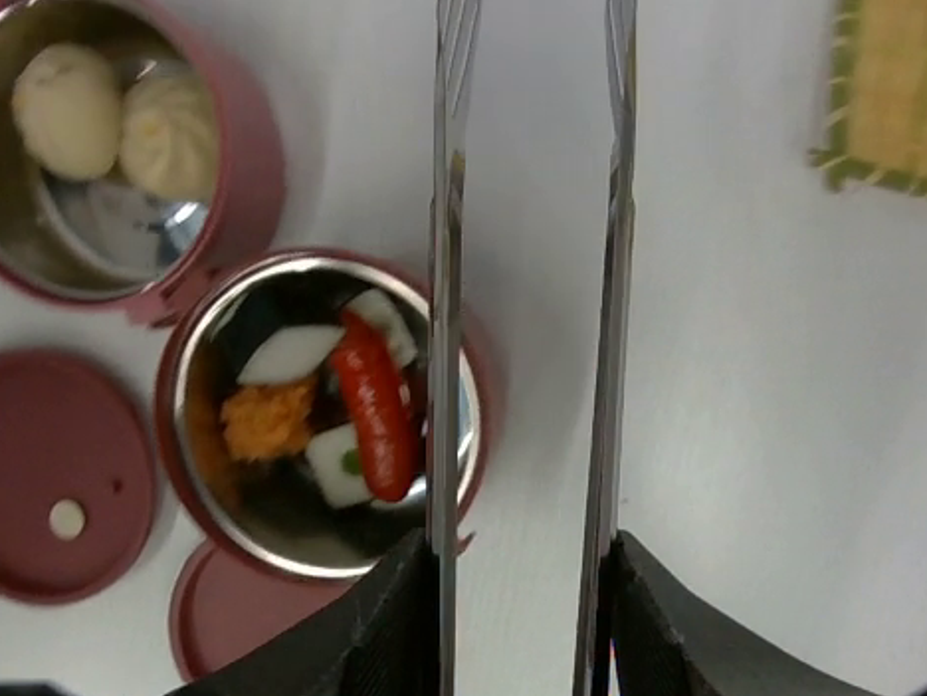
The sideways correction needed to align the end effector with the lid @ (38, 468) is 272 mm left.
Along the gripper's pointing direction, the lid @ (38, 468) lies ahead of the fingertips by 191 mm.
